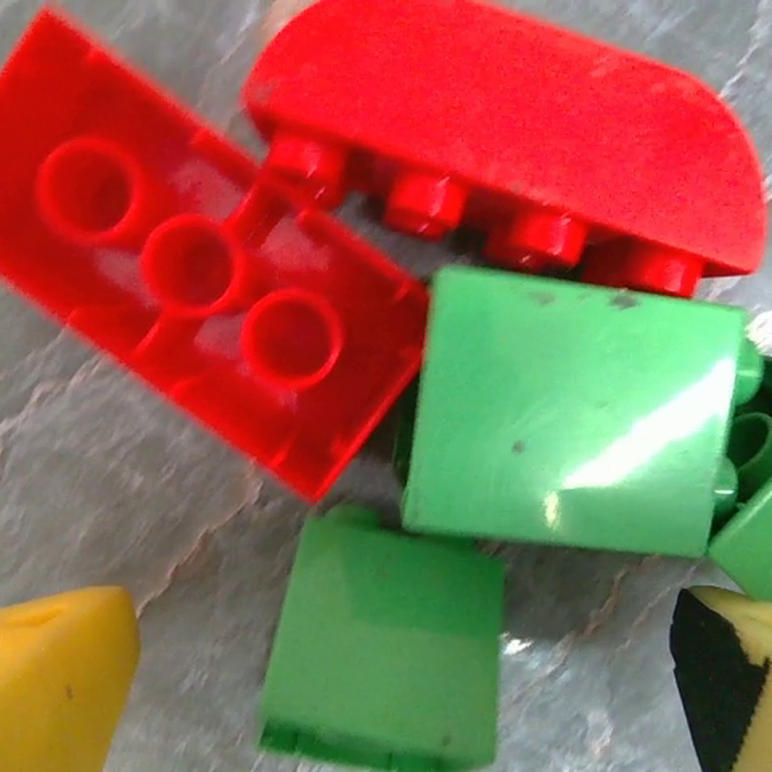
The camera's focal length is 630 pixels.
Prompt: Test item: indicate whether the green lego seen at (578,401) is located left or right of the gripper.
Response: right

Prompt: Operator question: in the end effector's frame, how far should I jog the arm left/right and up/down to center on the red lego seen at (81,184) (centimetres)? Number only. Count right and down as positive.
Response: -4.1, -6.0

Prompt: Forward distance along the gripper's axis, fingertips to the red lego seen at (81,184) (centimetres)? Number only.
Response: 1.6

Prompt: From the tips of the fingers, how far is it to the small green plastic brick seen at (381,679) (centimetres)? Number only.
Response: 1.0

